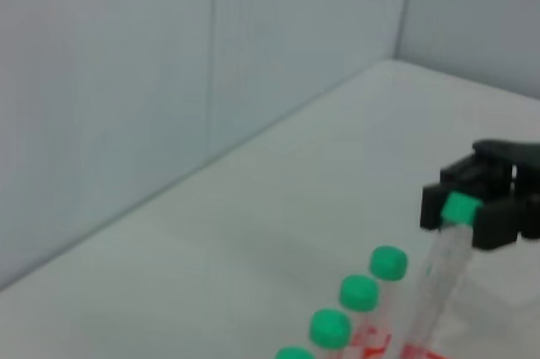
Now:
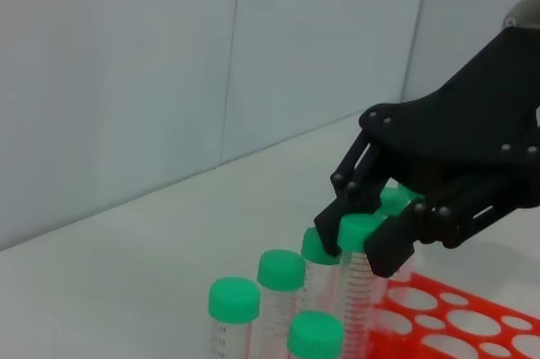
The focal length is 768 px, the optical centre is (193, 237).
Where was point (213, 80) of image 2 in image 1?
[194, 81]
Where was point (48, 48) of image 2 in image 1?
[18, 97]
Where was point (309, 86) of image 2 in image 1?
[297, 60]
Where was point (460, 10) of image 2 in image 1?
out of view
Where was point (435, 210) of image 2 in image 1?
moved
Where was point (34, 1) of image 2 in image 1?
out of view
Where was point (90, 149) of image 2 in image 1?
[71, 178]
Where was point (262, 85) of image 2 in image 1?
[247, 72]
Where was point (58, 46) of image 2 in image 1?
[29, 92]
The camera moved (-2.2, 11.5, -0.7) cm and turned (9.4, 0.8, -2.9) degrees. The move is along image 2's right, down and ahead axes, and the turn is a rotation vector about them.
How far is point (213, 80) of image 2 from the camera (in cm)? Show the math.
In image 1: (194, 81)
Lens distortion: small
With the camera's turn undone = (194, 81) rotated by (-9.4, -0.8, 2.9) degrees = (188, 209)
Parallax in y = 209 - 80 = 129 px
Pixels from centre = 209 - 237 = -28 px
Depth = (focal length * move down - pixels from centre * move ahead) / parallax = (768 * 11.5 - (-28) * (-0.7)) / 129 = (8832 - 19.6) / 129 = 8812.4 / 129 = 68.3 cm
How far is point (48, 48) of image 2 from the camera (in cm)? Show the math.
In image 1: (18, 97)
Lens distortion: small
With the camera's turn undone = (18, 97) rotated by (-9.4, -0.8, 2.9) degrees = (14, 215)
Parallax in y = 215 - 48 = 167 px
Pixels from centre = 215 - 237 = -22 px
Depth = (focal length * move down - pixels from centre * move ahead) / parallax = (768 * 11.5 - (-22) * (-0.7)) / 167 = (8832 - 15.4) / 167 = 8816.6 / 167 = 52.8 cm
